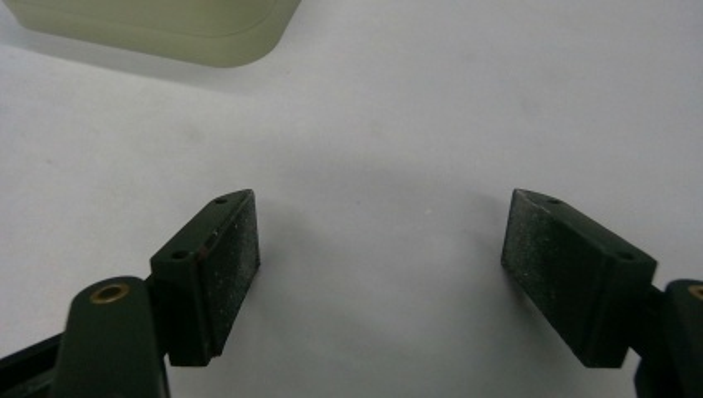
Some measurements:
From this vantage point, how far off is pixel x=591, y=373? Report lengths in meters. approximately 0.090 m
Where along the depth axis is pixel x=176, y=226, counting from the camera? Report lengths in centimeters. approximately 11.1 cm
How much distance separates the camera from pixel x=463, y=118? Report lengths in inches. approximately 5.1 in
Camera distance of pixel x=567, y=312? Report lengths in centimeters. approximately 7.0 cm
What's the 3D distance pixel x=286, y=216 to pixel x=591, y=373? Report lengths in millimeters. approximately 92 mm
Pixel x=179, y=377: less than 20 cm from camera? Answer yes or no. yes
